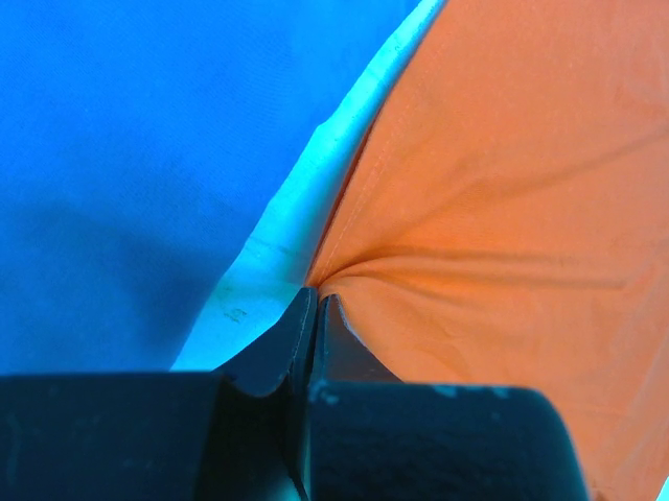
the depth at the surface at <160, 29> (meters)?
About 0.122 m
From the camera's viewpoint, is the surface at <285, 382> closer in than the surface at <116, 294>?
Yes
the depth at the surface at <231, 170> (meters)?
About 0.151 m
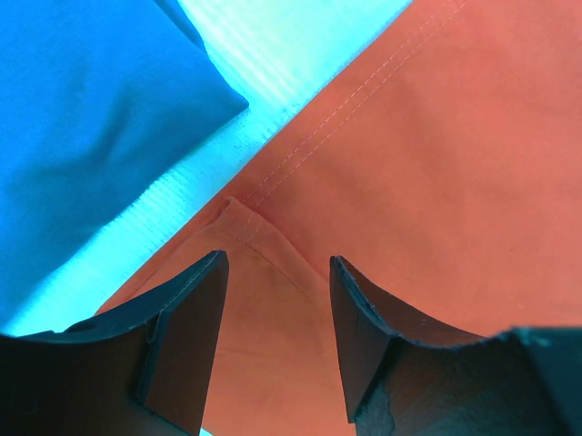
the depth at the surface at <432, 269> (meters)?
About 0.198 m
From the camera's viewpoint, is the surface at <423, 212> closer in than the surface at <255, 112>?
No
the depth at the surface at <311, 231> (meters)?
About 0.181 m
